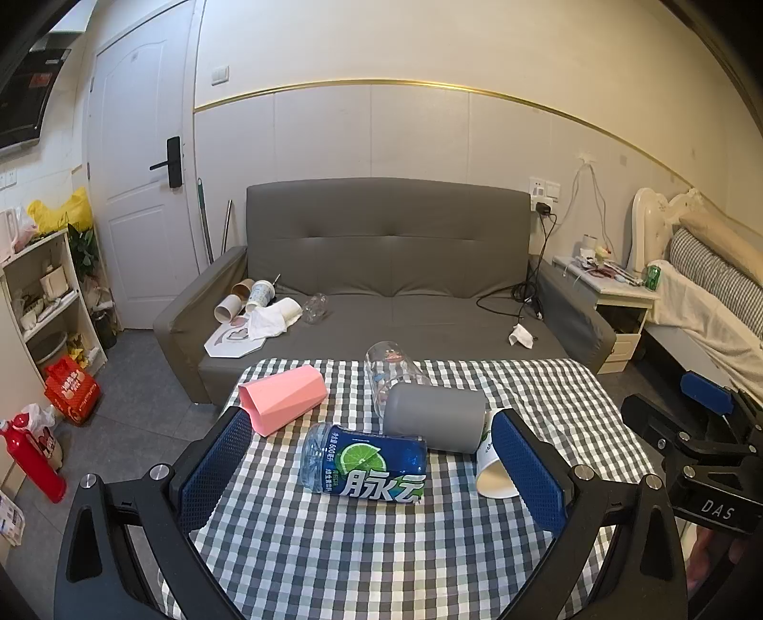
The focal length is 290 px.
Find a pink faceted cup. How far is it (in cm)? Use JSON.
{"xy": [284, 398], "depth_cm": 31.1}
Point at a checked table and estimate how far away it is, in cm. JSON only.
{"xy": [382, 549], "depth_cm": 20.9}
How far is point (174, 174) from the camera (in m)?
1.010
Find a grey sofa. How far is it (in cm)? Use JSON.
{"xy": [382, 267], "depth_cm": 110.1}
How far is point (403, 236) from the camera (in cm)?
106.3
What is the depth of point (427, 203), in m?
1.019
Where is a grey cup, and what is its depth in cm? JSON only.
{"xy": [434, 418], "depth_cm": 27.9}
